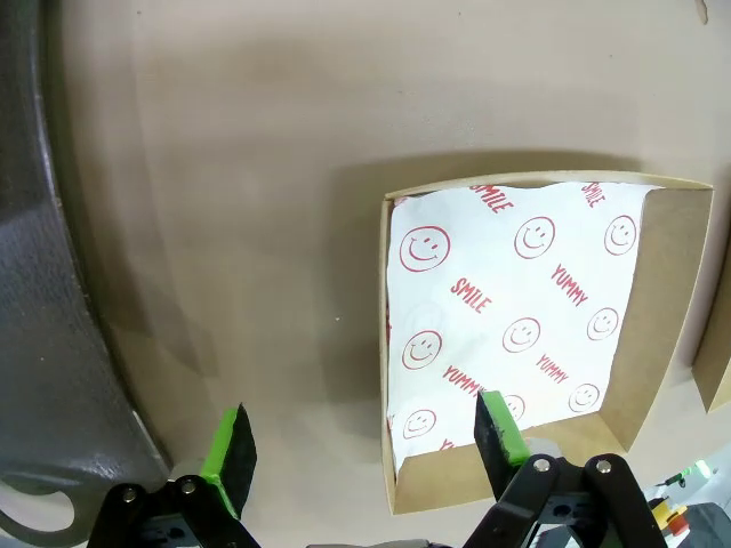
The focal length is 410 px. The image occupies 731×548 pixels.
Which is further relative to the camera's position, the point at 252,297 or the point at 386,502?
the point at 386,502

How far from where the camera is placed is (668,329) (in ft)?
0.48

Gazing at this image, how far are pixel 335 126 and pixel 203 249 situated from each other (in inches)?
2.38

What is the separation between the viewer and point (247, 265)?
0.455 ft

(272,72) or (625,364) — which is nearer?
(272,72)

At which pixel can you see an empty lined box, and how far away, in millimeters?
(524, 332), 165 millimeters

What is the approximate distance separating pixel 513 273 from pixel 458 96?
0.228ft

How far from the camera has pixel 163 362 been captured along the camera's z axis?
151 millimetres

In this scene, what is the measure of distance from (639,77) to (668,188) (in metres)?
0.05

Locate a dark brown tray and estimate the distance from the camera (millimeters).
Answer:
(45, 285), 128 millimeters

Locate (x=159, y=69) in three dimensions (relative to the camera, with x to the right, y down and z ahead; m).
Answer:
(-0.065, -0.066, 0.107)

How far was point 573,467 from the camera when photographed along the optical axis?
9.1 centimetres

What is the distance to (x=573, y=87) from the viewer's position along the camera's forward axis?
124 mm

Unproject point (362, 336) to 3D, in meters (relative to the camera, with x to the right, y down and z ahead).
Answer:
(-0.001, 0.021, 0.156)

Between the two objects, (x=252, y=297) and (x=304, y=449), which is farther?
(x=304, y=449)

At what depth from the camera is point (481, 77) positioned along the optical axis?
120 millimetres

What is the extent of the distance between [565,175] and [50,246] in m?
0.18

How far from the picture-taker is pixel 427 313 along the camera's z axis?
0.15 m

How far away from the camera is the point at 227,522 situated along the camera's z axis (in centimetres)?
7.7
